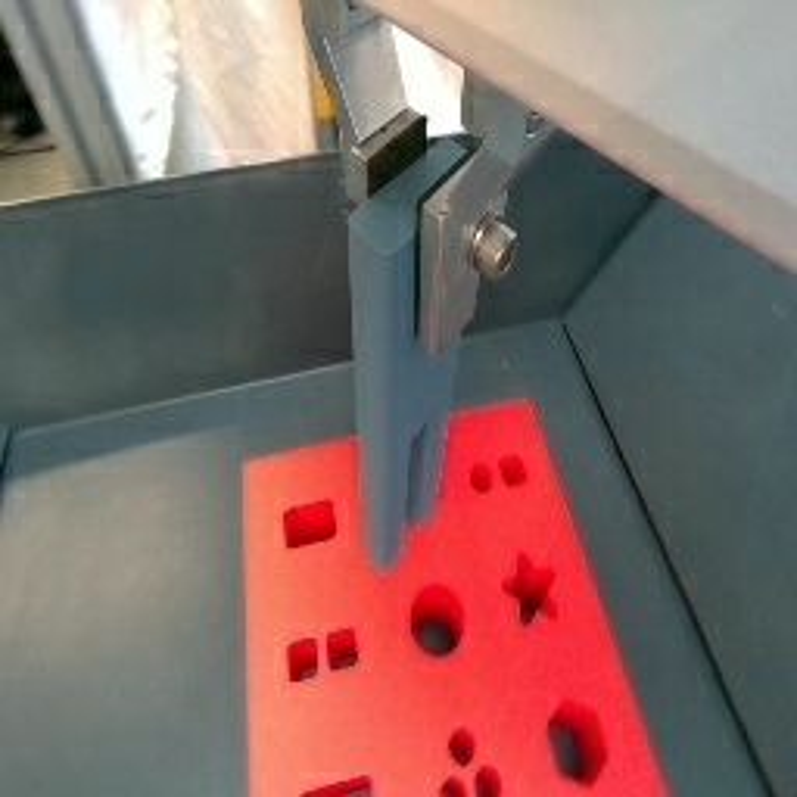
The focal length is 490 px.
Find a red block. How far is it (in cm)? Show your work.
Pixel: (471, 639)
Edges: (247, 602), (596, 596)
Size in pixels = sqrt((596 - 247)^2 + (602 - 596)^2) = 349 px
Actual size ≈ 22.8 cm
Distance = focal length * actual size / size in pixels = 490 * 22.8 / 349 = 32.0 cm
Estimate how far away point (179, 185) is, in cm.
36.8
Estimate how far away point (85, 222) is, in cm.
35.9
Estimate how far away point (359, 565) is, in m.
0.328
